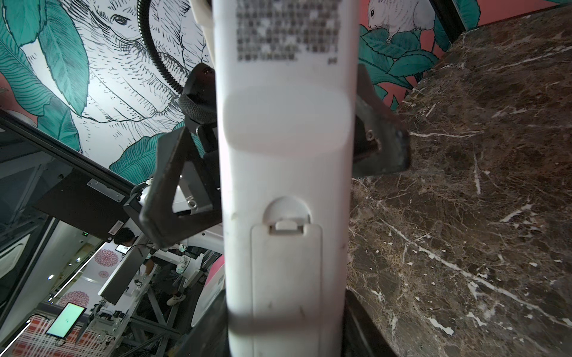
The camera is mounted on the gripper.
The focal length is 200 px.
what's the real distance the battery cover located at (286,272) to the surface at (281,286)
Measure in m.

It comes to 0.005 m.

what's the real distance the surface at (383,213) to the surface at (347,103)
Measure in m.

It comes to 0.458 m.

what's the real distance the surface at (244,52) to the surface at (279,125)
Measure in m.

It comes to 0.023 m.

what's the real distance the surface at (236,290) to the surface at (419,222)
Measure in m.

It comes to 0.423 m.

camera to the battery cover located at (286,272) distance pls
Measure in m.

The depth is 0.074 m.

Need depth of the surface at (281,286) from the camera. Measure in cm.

Estimated at 7.5 cm.

